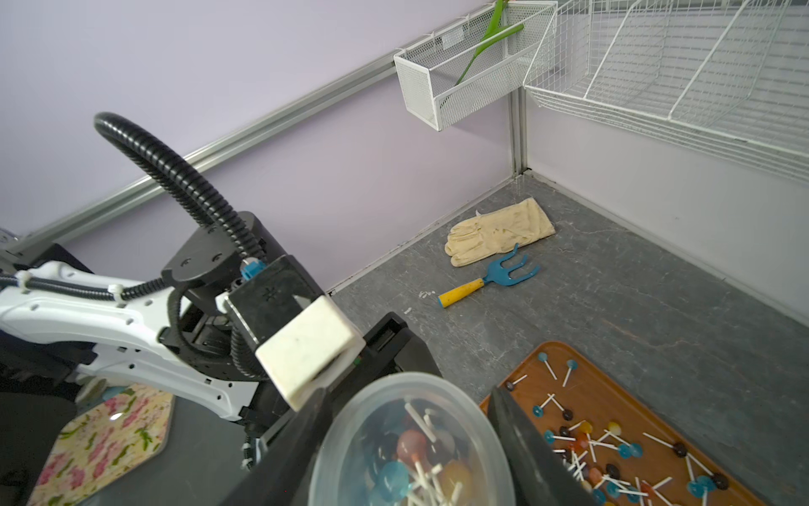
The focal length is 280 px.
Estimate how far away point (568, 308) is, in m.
0.52
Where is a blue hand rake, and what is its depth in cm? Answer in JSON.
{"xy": [493, 275], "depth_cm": 61.1}
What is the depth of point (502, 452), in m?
0.07
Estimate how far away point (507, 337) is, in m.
0.52
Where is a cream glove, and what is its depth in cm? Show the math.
Pixel: (499, 232)
Endpoints: (444, 249), (546, 215)
Size in pixels = √((546 − 444)² + (249 − 215)²) = 108 px
Physical size ≈ 25.0 cm
Depth = focal length × physical size ÷ size in pixels = 280 × 25.0 ÷ 108 = 64.8 cm
